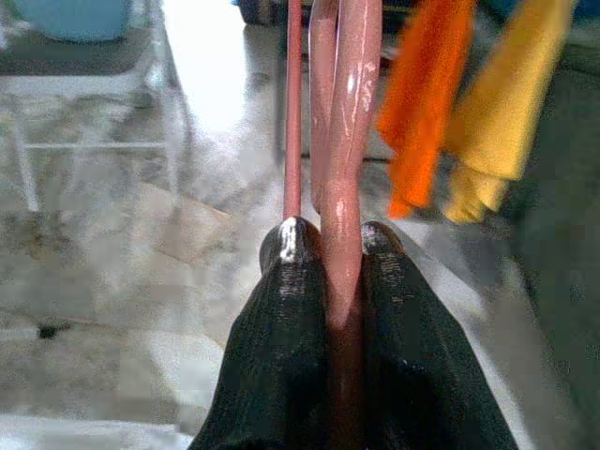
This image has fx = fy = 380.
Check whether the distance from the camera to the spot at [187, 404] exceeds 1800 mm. No.
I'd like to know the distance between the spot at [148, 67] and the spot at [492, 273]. Approximately 1001 mm.
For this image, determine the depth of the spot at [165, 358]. Approximately 803 mm.
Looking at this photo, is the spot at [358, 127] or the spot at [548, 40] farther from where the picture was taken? The spot at [548, 40].
